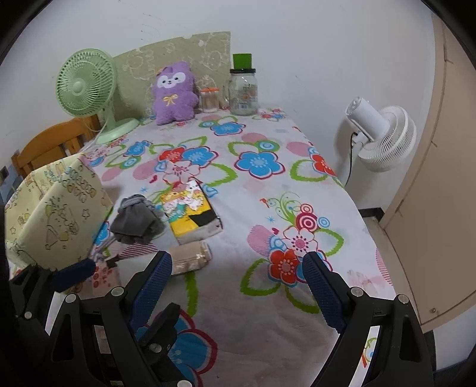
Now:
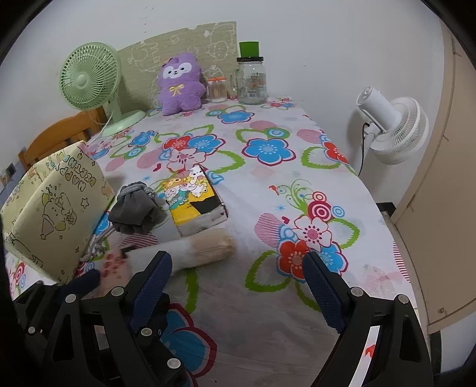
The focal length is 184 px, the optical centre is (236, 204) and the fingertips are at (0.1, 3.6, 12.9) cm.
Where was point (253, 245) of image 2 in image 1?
[246, 254]
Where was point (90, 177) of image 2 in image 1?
[90, 189]
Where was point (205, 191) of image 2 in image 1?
[202, 205]
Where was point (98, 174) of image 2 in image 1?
[98, 186]
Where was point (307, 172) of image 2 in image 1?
[295, 185]
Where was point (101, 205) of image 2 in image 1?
[100, 216]
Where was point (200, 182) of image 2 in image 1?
[197, 196]
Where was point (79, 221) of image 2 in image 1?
[81, 231]
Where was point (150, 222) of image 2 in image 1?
[151, 233]
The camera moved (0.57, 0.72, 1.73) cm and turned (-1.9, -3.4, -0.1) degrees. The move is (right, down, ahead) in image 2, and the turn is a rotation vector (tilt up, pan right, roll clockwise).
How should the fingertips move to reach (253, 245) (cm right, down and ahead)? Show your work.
In image 1: (246, 254)
Lens distortion: small
Corrected for the turn = (246, 254) rotated by (1.9, 3.4, 0.1) degrees = (257, 248)
Shift in x = 257 - 253 = 4 px, too small to triangulate
Estimated depth ≈ 16.2 cm
Right of the camera = (x - centre x) * depth / focal length = (253 - 236) * 16.2 / 184 = 1.5 cm
Down from the camera = (y - centre y) * depth / focal length = (245 - 204) * 16.2 / 184 = 3.6 cm
Offset = (right, down, depth) - fingertips = (1.5, 3.6, 16.2) - (0.1, 3.6, 12.9) = (1.4, 0.0, 3.3) cm
Between the fingers? no
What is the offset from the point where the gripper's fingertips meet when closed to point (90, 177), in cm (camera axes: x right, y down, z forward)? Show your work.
In image 1: (90, 189)
Lens distortion: too large to triangulate
Estimated depth ≈ 17.7 cm
Right of the camera ≈ -18.6 cm
Down from the camera ≈ -3.3 cm
Offset = (right, down, depth) - fingertips = (-18.6, -3.3, 17.7) - (0.1, 3.6, 12.9) = (-18.7, -6.9, 4.8) cm
Between the fingers? no
